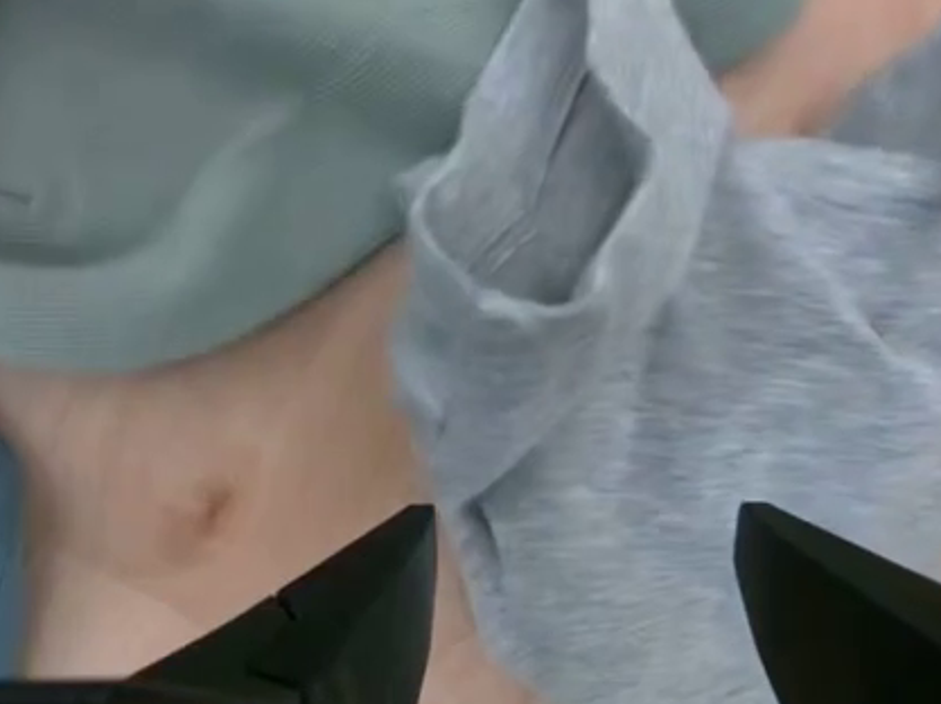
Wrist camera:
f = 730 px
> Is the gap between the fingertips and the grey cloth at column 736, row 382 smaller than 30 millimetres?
No.
